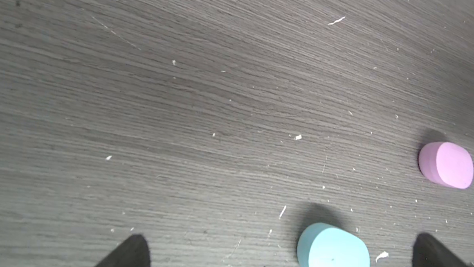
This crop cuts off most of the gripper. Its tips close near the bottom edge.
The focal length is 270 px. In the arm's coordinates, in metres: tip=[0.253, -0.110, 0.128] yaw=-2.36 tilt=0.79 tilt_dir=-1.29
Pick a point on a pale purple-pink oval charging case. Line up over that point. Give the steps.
Pale purple-pink oval charging case: at (445, 159)
Going straight down, the gripper lands at: (205, 203)
Offset right in the picture ≈ 0.230 m
Offset up in the picture ≈ 0.027 m
Picture right, in the arm's axes = (cos(yaw), sin(yaw)) = (cos(-2.36), sin(-2.36)) = (-0.710, -0.704)
Picture up, in the arm's axes = (-sin(yaw), cos(yaw)) = (0.704, -0.710)
Move = offset right × picture right + offset up × picture up = 0.230 × (-0.710, -0.704) + 0.027 × (0.704, -0.710) = (-0.144, -0.181) m
New position = tip + move = (0.253, -0.110) + (-0.144, -0.181) = (0.109, -0.291) m
Length of the move = √((-0.144)² + (-0.181)²) = 0.231 m
Lined up before moving (within 0.02 m)? 0.231 ≥ 0.02, so no
